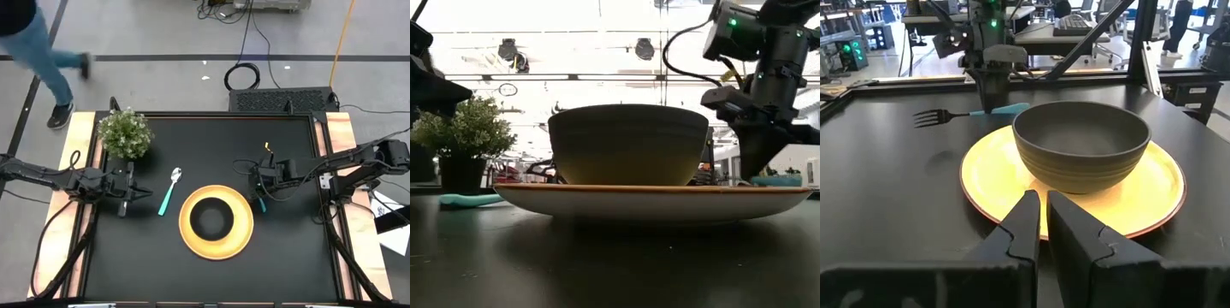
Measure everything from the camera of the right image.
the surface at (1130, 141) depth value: 0.333 metres
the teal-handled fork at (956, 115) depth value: 0.537 metres
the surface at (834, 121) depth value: 0.544 metres
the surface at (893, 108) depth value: 0.595 metres
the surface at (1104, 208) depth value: 0.299 metres
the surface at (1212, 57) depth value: 0.728 metres
